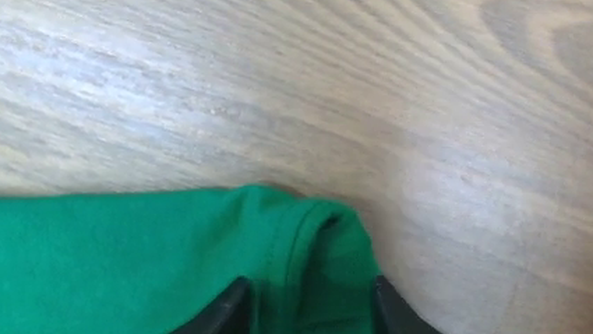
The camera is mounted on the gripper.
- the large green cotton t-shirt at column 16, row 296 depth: 16 cm
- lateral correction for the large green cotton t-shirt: Left
